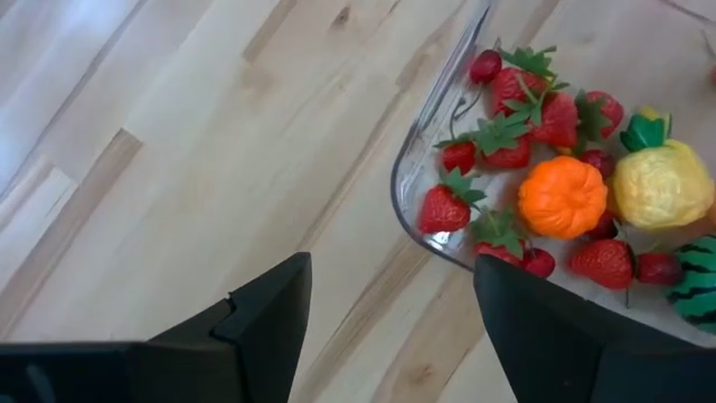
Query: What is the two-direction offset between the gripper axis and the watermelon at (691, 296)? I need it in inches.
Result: 7.1 right and 2.5 down
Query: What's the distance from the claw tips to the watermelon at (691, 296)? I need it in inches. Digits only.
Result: 8.2
